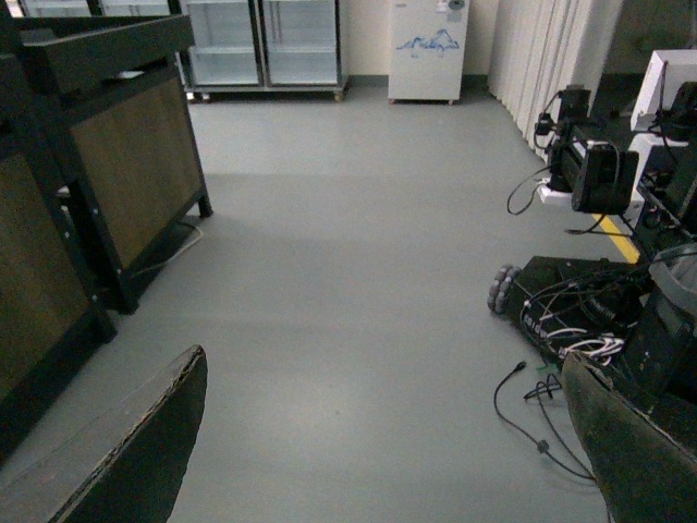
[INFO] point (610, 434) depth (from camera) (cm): 8.3
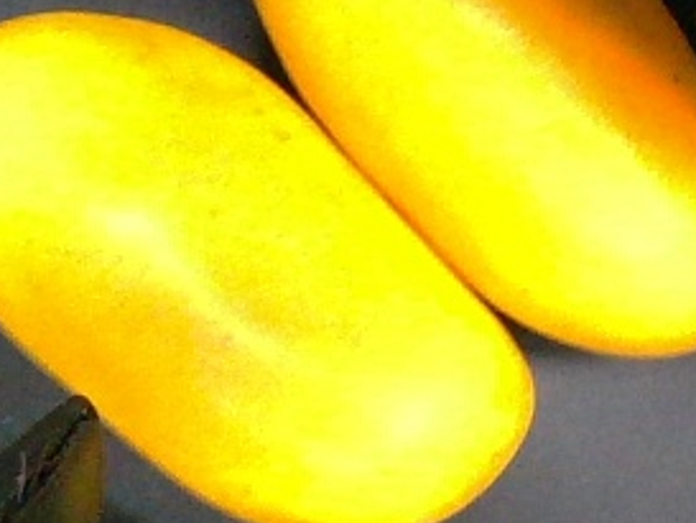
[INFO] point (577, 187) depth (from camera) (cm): 15.0
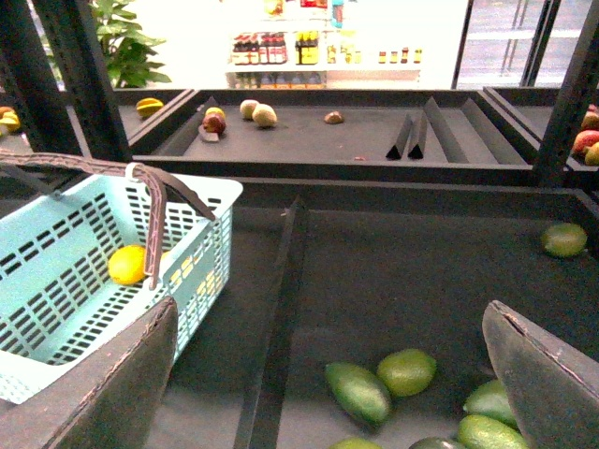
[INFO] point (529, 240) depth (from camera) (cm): 80.5
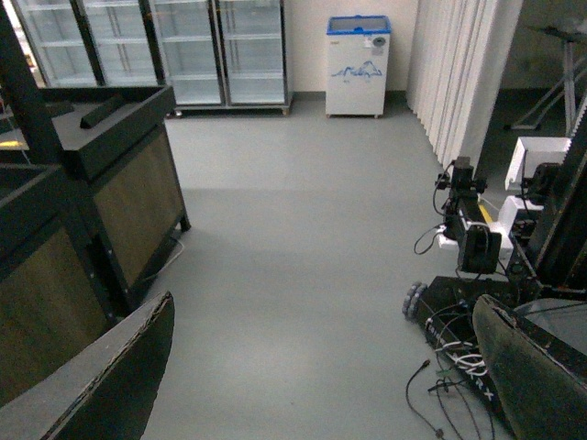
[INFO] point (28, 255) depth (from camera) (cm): 87.3
